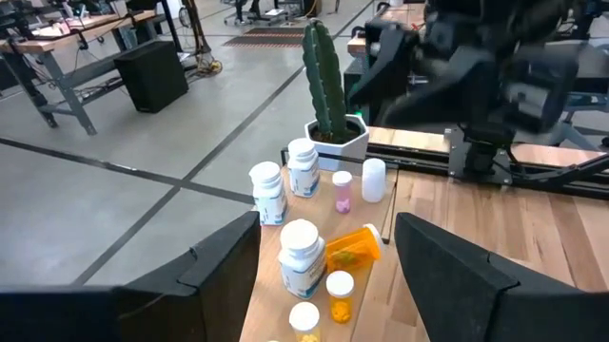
If the image is read out row by row starting from the top, is the orange medicine bottle seen at column 352, row 251 reached before the cactus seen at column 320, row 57? -> No
In a camera coordinate system whose z axis points into the scene, would the white cap seen at column 305, row 313 sit at a lower z than the white bottle seen at column 265, row 172? -> Yes
Suppose a depth sensor's output is colored so far things are bright and near things are dark. Which of the orange medicine bottle seen at column 352, row 251 or the cactus shows up brighter? -> The cactus
